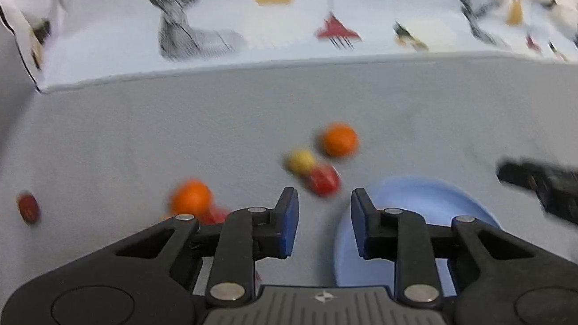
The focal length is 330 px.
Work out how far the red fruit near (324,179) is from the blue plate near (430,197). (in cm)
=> 11.7 cm
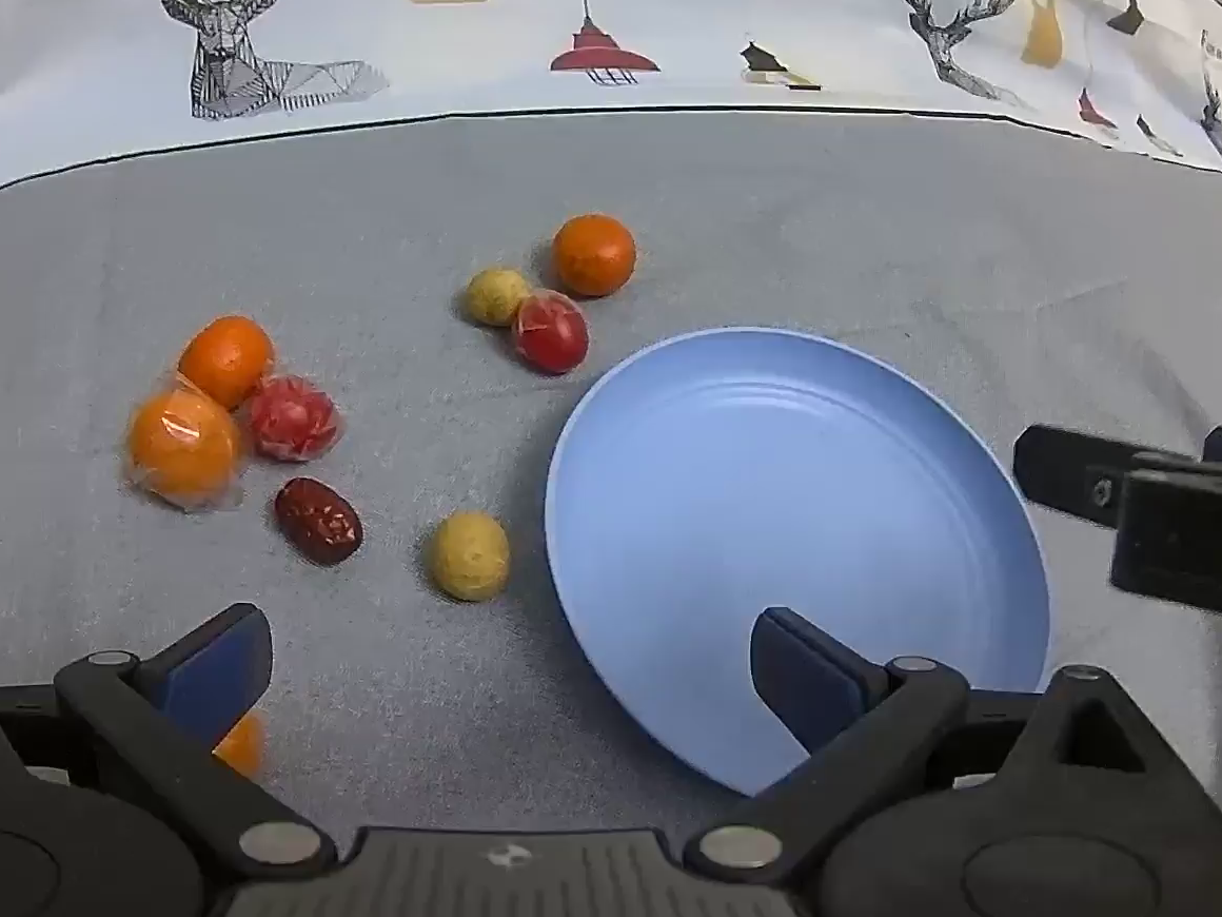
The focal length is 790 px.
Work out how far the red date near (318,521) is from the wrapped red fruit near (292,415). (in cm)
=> 4.1 cm
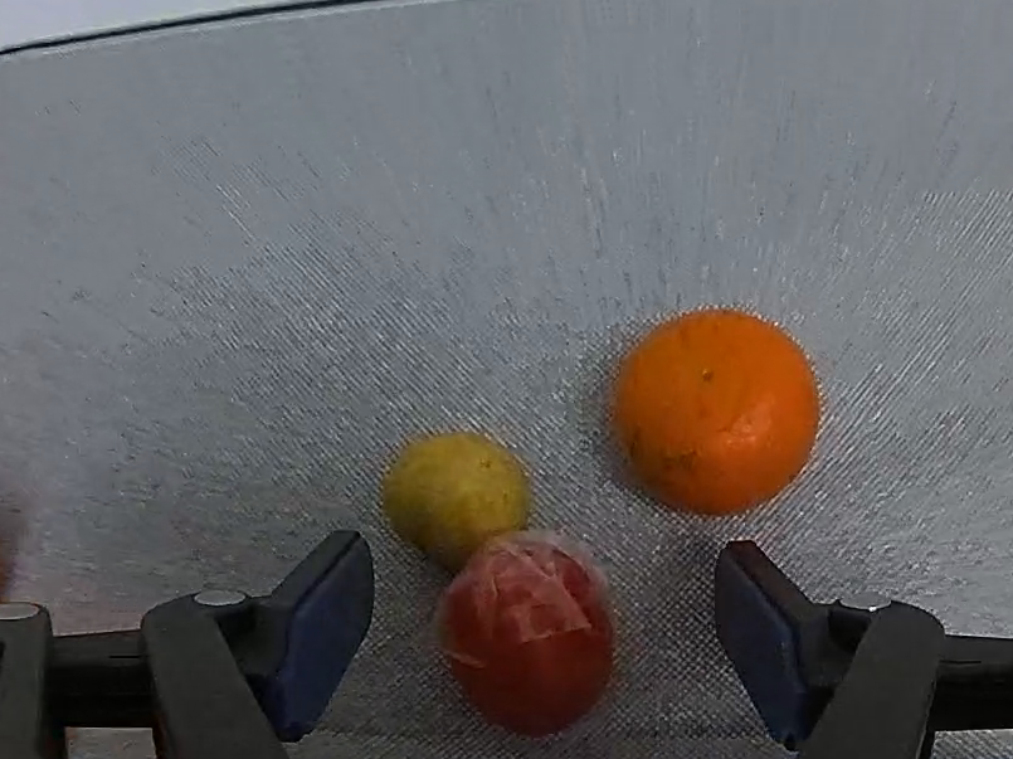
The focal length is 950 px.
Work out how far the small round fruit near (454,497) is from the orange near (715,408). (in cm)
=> 5.0 cm
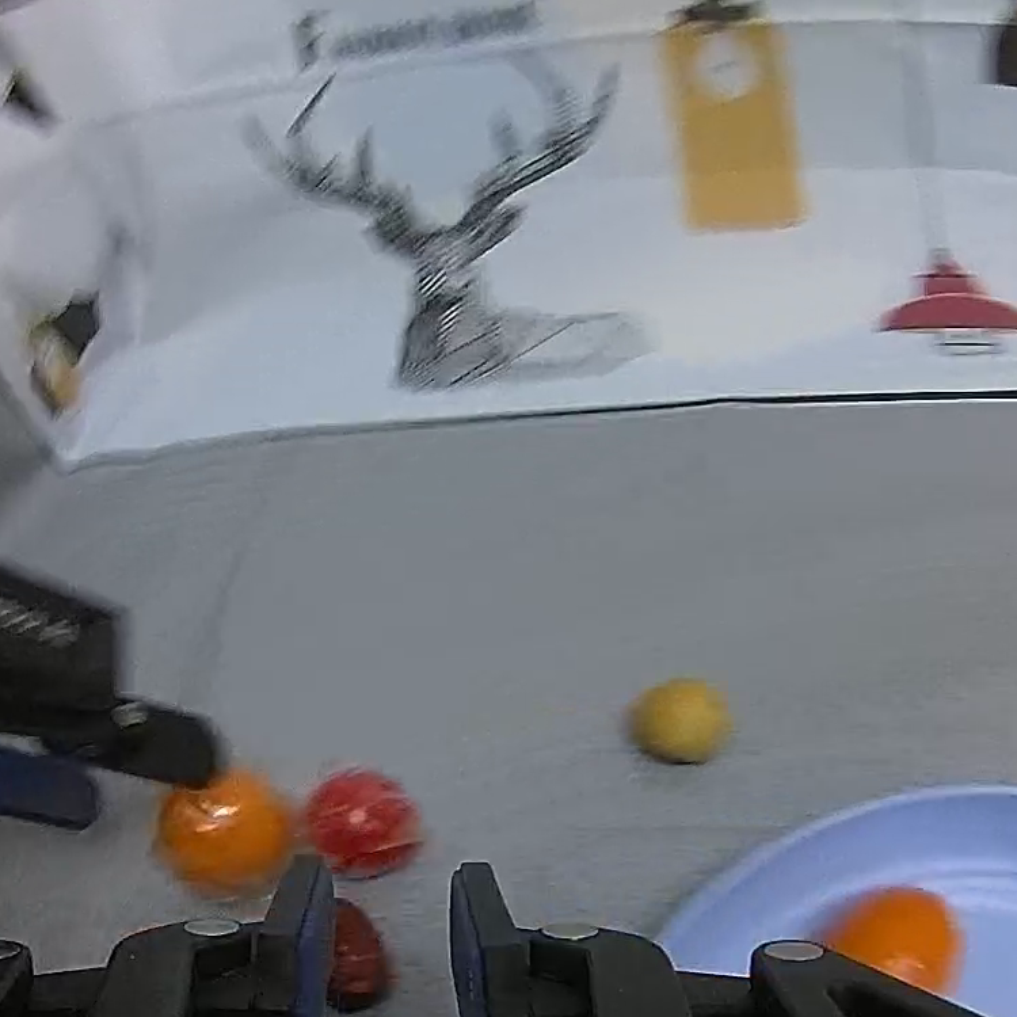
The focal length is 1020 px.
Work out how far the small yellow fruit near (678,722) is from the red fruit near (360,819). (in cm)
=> 9.9 cm
